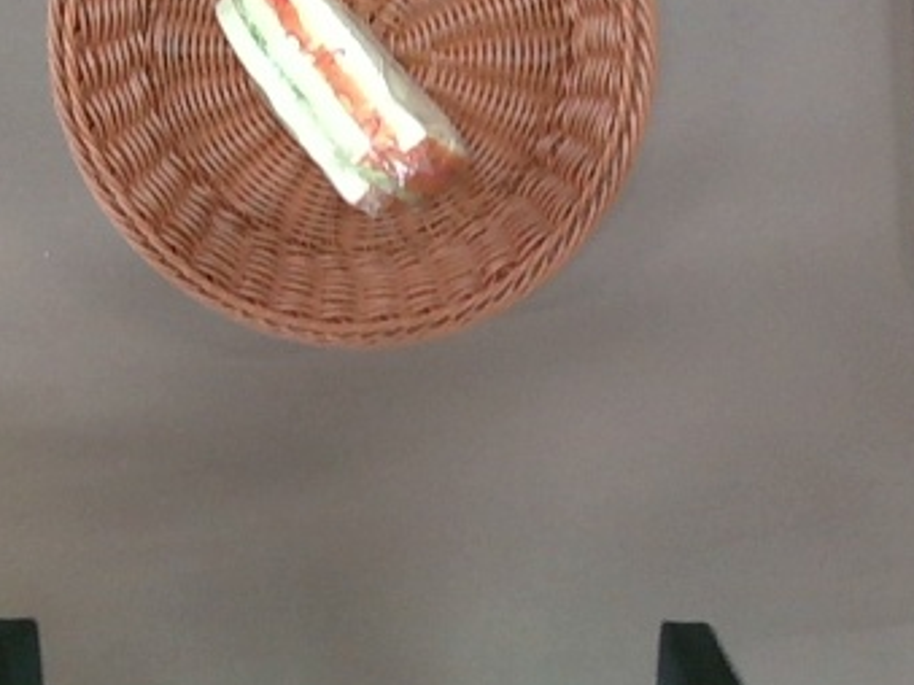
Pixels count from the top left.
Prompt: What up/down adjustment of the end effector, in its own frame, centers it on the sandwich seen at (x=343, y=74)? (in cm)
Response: up 10.2 centimetres

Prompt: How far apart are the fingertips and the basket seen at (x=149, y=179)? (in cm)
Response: 42.2 centimetres

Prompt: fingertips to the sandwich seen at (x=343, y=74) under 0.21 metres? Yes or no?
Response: no

